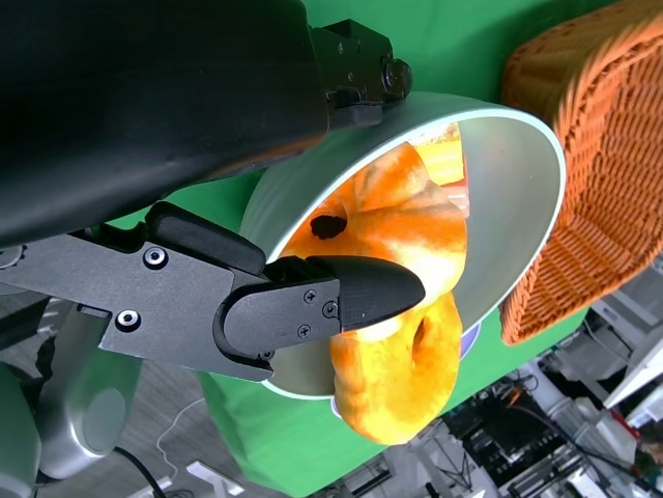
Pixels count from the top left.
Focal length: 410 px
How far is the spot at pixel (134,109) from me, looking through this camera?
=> approximately 6.7cm
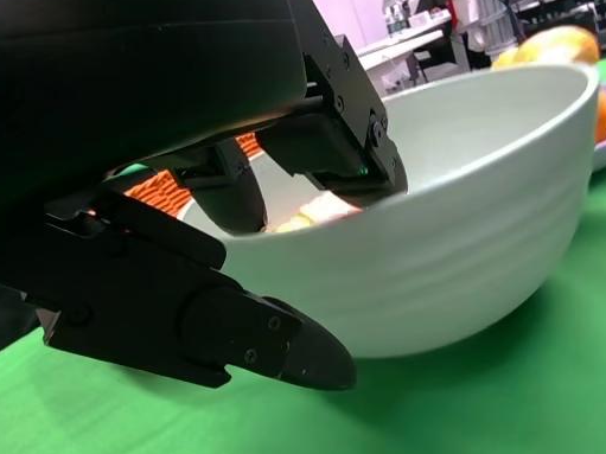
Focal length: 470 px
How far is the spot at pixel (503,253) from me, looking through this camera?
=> approximately 15.6cm
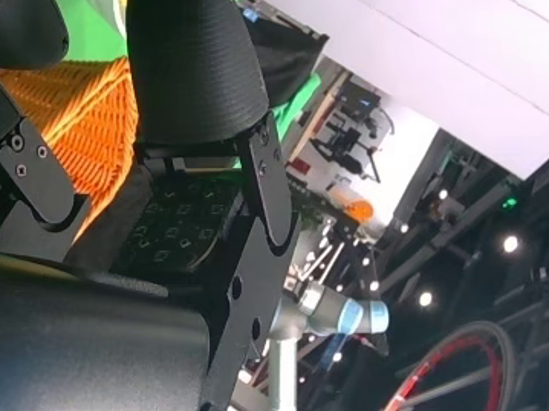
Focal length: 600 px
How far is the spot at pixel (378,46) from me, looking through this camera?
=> approximately 295.2cm
